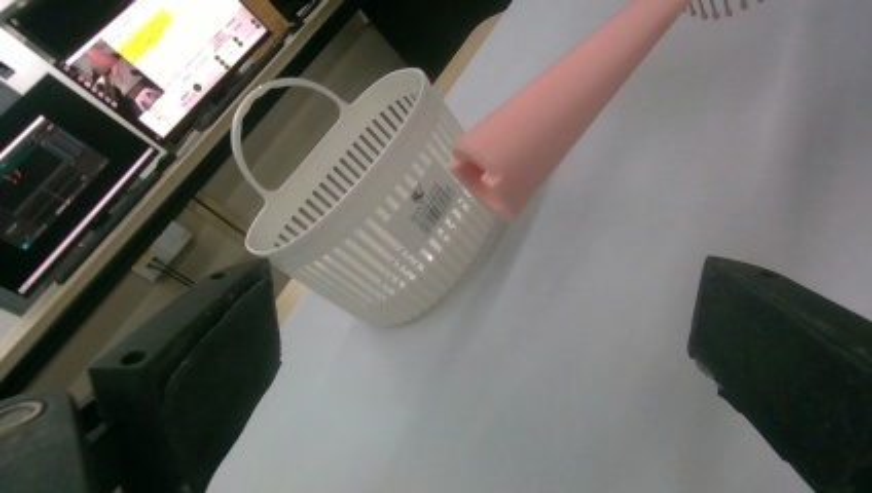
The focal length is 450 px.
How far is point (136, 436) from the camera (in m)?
0.057
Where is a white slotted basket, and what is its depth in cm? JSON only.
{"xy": [373, 229], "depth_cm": 24.6}
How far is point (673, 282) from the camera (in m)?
0.201
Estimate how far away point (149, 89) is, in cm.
149.9
